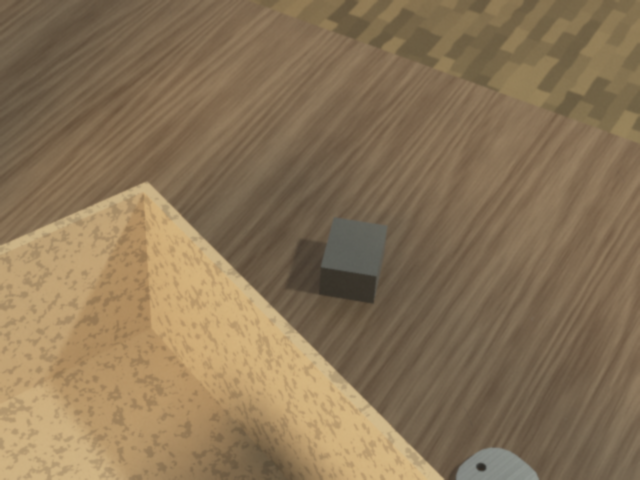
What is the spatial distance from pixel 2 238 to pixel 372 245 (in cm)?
15.7

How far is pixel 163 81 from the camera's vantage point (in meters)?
0.646

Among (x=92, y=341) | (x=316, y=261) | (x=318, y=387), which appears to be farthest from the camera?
(x=316, y=261)

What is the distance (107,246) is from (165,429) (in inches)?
2.79

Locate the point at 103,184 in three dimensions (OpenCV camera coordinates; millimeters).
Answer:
(-96, -25, 589)

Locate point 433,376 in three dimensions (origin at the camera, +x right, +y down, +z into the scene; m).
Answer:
(0.044, 0.053, 0.517)

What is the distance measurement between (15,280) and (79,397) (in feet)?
0.198

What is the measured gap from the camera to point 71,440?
0.482 metres

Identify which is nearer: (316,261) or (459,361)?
(459,361)

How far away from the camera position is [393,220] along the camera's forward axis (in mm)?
581

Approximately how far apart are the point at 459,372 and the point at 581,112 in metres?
1.409

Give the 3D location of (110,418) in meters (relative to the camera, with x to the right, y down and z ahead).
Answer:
(-0.078, 0.066, 0.490)

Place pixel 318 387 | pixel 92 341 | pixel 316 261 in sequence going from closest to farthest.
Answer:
pixel 318 387
pixel 92 341
pixel 316 261

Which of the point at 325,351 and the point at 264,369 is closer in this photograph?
the point at 264,369

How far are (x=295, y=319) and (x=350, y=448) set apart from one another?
0.120m

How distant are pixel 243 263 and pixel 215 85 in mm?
124

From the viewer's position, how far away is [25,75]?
2.112 ft

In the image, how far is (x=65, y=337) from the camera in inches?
19.45

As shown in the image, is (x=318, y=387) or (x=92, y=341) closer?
(x=318, y=387)

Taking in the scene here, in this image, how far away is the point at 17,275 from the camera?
45.9cm

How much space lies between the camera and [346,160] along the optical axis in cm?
60.9

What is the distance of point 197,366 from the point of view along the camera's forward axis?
50.1 centimetres

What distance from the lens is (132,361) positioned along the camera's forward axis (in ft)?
1.676
